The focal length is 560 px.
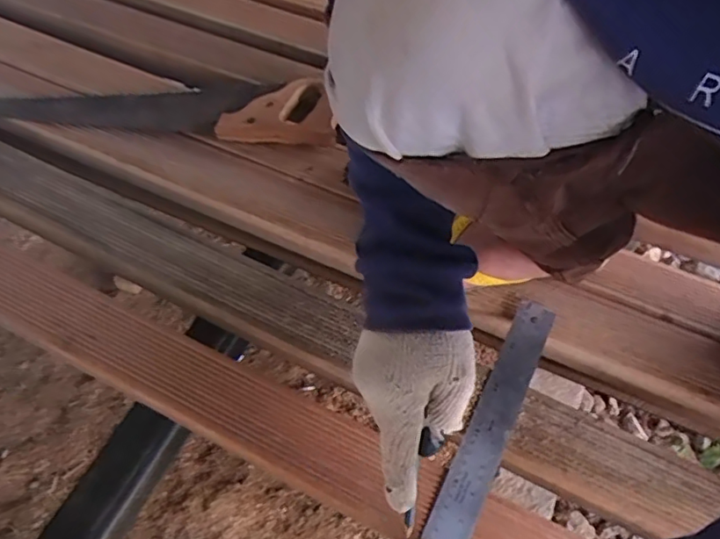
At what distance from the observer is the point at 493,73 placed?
0.693 ft

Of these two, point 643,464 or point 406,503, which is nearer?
point 406,503

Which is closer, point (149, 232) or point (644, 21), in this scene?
point (644, 21)

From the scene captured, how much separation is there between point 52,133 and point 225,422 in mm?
465

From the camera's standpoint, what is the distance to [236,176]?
2.197 feet

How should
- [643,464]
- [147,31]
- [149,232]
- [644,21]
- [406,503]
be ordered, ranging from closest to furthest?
1. [644,21]
2. [406,503]
3. [643,464]
4. [149,232]
5. [147,31]

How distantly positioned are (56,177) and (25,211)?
5.5 cm

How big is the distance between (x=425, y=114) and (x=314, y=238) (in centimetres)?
39.8

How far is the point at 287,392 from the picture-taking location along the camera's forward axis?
0.53 m

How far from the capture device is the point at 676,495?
0.47m

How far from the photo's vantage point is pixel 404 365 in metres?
0.39

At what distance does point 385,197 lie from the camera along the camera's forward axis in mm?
410

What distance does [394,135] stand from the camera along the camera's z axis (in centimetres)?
25.3

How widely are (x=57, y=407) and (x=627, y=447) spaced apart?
1.51 metres

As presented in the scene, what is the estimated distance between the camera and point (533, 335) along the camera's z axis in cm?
55.0

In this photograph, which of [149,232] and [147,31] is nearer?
[149,232]

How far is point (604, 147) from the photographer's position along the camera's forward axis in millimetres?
246

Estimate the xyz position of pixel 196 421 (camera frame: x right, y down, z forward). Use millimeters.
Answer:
(-151, 141, 509)

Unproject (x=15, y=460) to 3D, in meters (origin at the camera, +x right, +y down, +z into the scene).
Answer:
(-0.904, 0.503, 1.442)

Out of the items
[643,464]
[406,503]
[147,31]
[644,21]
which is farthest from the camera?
[147,31]

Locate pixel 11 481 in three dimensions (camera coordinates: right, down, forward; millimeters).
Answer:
(-895, 548, 1410)

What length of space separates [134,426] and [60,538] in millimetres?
133

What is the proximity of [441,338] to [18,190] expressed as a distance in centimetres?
55.3
